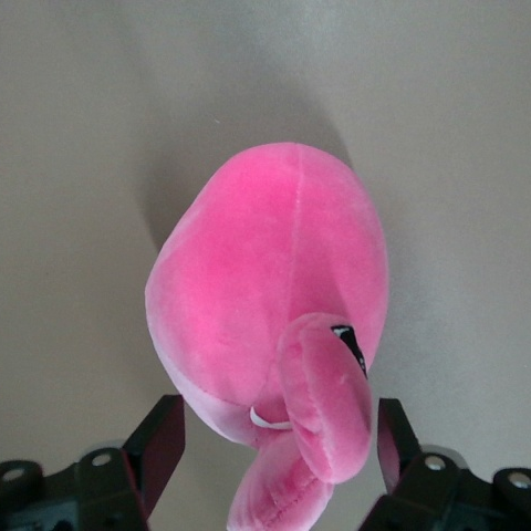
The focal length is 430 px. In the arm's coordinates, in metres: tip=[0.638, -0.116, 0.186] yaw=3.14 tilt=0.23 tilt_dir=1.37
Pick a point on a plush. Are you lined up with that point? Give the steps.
Plush: at (266, 292)
Spot straight below the gripper: (285, 401)
Gap right in the picture ≈ -0.008 m
Gap up in the picture ≈ 0.044 m
Picture right, in the arm's axes = (cos(yaw), sin(yaw)) = (cos(3.14), sin(3.14)) = (-1.000, 0.002)
Picture up, in the arm's axes = (-sin(yaw), cos(yaw)) = (-0.002, -1.000)
Move = gap right × picture right + gap up × picture up = -0.008 × (-1.000, 0.002) + 0.044 × (-0.002, -1.000) = (0.008, -0.044) m
Goal = tip + move = (0.638, -0.116) + (0.008, -0.044) = (0.646, -0.160) m
Distance to move = √(0.008² + (-0.044)²) = 0.045 m
Lined up (within 0.02 m)? 0.045 ≥ 0.02, so no
